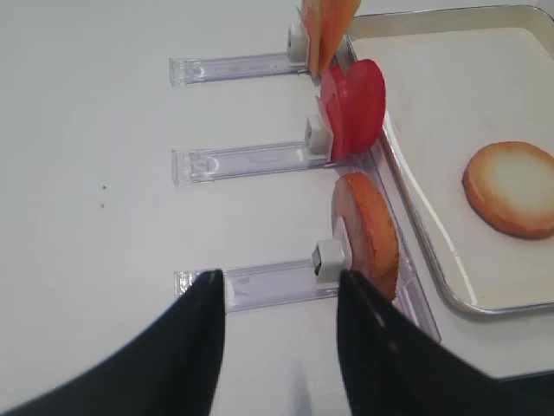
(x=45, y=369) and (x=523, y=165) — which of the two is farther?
(x=523, y=165)

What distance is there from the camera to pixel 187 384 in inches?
3.13

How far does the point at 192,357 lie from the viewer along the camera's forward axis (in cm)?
8.4

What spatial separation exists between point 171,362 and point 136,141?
1.214 ft

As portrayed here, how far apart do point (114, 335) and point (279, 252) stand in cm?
13.5

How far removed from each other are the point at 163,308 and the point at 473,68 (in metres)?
0.409

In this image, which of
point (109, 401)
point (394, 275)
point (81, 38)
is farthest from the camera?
point (81, 38)

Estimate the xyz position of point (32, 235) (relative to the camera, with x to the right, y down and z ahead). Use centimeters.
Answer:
(-20.3, 3.8, 35.4)

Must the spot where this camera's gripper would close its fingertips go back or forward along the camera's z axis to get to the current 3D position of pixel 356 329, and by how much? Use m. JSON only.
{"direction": "back", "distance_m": 0.025}

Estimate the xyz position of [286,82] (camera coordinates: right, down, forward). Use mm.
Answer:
(9, -116, 465)

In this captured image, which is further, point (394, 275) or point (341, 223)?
point (341, 223)

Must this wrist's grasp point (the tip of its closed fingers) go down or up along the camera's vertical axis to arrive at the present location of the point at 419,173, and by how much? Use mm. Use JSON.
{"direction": "up", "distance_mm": 42}

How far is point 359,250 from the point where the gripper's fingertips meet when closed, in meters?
0.148

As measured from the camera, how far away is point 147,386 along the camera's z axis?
65mm

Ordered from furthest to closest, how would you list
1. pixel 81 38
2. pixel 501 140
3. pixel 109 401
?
pixel 81 38
pixel 501 140
pixel 109 401

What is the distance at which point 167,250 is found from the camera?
0.345 metres

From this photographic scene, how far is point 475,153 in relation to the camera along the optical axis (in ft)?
1.322

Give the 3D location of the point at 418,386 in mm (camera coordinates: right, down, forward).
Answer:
(21, 30, 65)

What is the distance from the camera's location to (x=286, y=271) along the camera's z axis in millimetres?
335

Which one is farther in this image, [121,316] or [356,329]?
[121,316]

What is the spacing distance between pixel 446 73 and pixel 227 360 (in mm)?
375

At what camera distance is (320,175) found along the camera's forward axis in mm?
393

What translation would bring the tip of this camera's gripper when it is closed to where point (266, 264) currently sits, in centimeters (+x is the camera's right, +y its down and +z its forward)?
(-1.0, 3.3, 21.8)

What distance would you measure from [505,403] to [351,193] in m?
0.208

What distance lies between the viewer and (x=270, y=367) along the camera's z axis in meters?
0.295

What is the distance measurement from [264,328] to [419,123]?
257 millimetres

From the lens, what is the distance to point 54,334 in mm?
306
